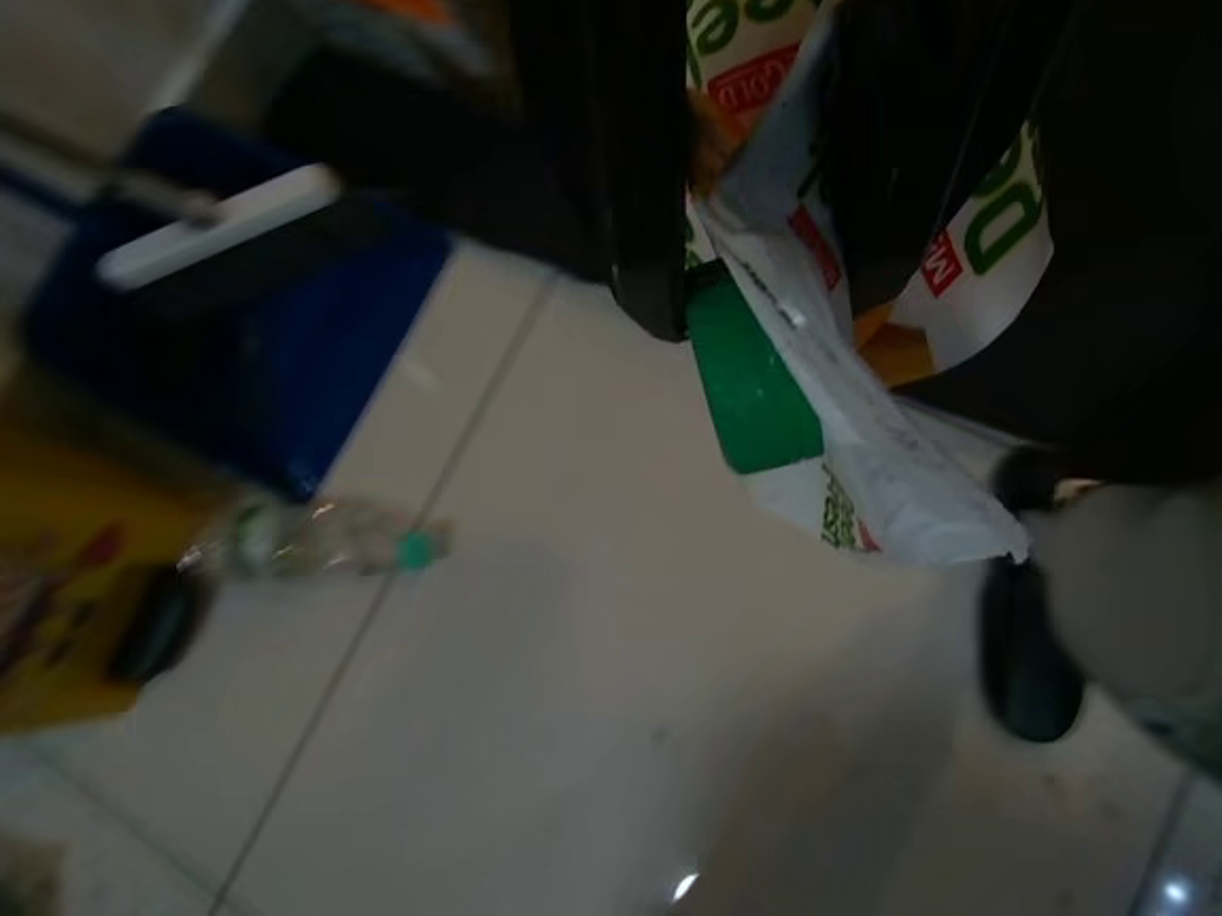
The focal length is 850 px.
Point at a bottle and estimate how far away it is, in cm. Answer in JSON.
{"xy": [262, 538], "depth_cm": 64.8}
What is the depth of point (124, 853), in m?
0.67
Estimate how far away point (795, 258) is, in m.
0.08
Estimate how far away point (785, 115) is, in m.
0.08
